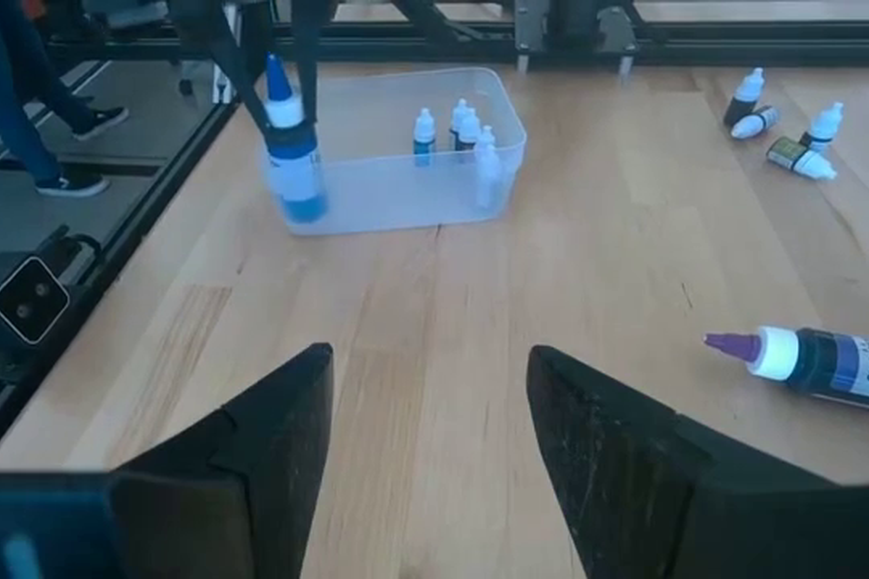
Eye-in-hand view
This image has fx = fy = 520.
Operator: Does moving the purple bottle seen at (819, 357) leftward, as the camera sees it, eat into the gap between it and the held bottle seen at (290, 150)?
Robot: Yes.
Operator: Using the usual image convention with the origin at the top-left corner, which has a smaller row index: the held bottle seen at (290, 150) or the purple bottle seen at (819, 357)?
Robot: The held bottle.
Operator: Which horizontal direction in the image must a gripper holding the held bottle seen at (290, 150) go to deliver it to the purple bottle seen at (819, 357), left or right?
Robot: Right.
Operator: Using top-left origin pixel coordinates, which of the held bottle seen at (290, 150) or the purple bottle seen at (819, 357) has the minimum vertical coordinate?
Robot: The held bottle.
